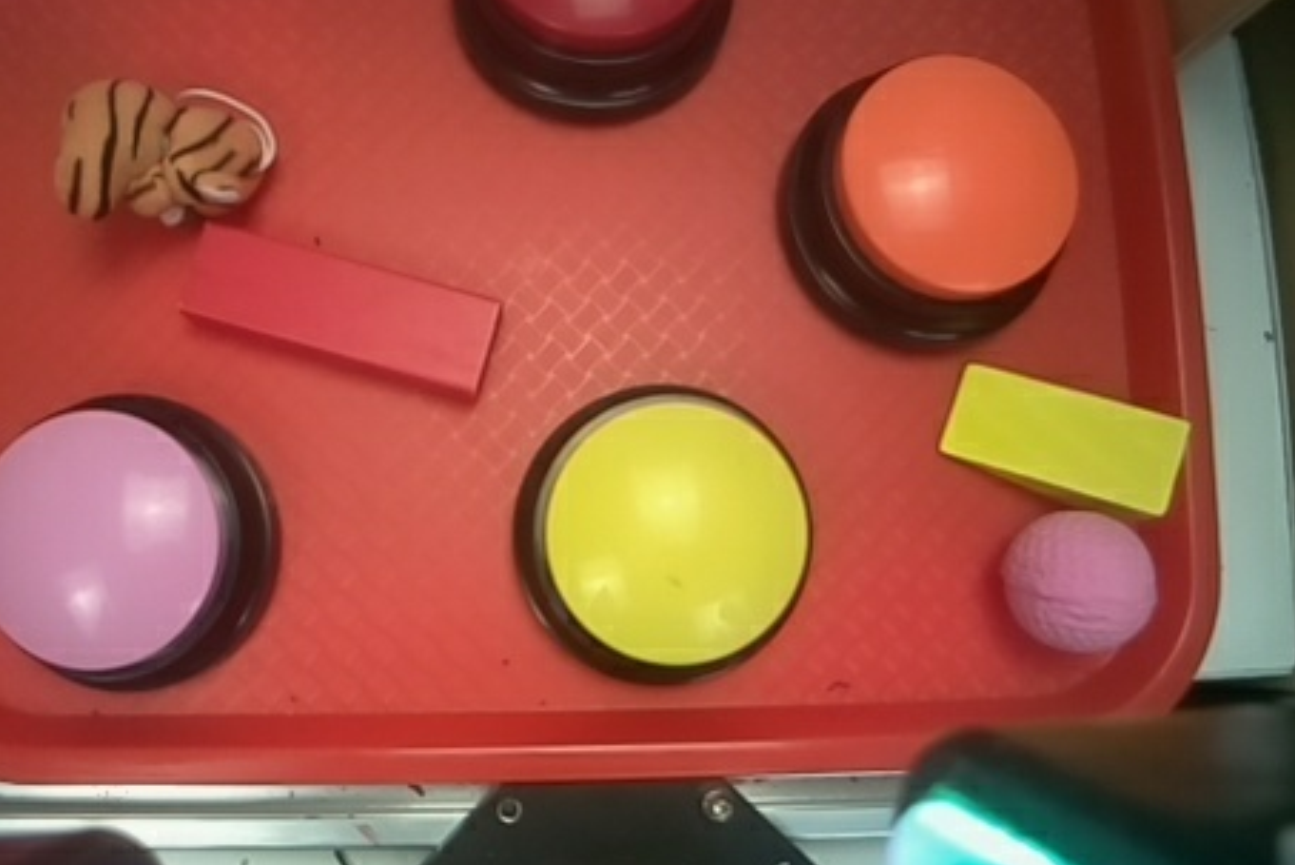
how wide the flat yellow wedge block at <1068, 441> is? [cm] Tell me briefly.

Roughly 3.1 cm.

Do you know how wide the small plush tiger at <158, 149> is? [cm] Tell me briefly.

About 3.2 cm across.

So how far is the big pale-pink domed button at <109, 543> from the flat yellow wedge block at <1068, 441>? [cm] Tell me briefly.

Roughly 26.7 cm in a straight line.

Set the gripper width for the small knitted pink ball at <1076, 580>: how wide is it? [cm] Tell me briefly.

4.2 cm wide.

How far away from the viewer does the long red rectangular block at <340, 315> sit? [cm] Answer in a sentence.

It's about 26.3 cm away.

